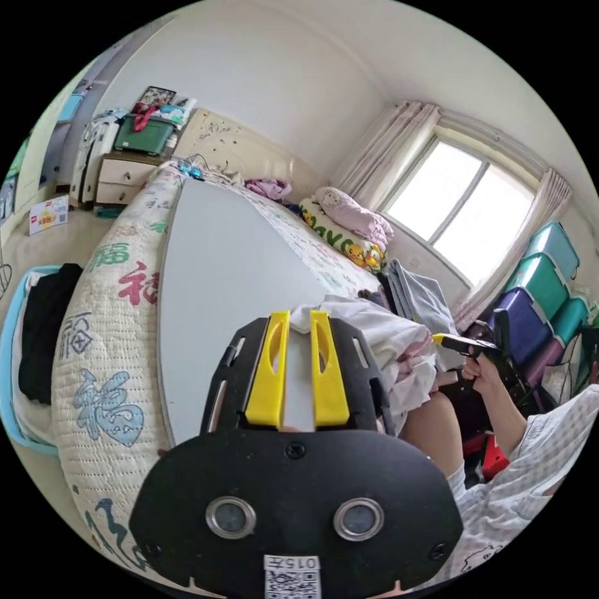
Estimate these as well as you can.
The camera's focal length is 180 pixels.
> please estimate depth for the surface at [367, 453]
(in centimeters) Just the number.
4.1
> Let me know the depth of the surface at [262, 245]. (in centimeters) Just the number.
58.7
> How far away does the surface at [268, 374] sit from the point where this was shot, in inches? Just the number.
3.0
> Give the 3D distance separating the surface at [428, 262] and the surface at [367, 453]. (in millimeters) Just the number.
2006
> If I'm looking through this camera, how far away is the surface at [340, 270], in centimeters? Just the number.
90.4
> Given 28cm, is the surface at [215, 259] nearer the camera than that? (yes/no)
no
